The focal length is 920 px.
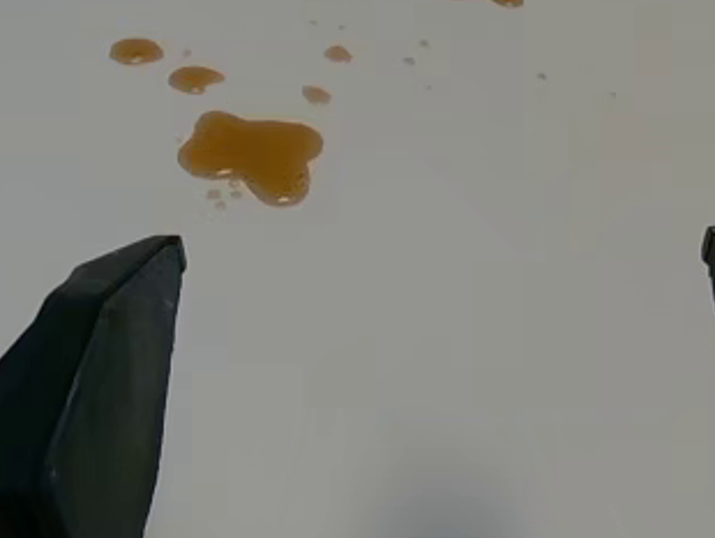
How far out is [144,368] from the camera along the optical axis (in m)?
0.109

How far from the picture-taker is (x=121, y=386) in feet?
0.332

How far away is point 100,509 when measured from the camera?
92mm

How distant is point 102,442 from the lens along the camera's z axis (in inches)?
3.72

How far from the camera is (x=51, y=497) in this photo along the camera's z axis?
0.081m

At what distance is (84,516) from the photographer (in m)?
0.088

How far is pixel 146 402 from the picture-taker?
0.358ft

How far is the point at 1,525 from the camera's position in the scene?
3.14 inches
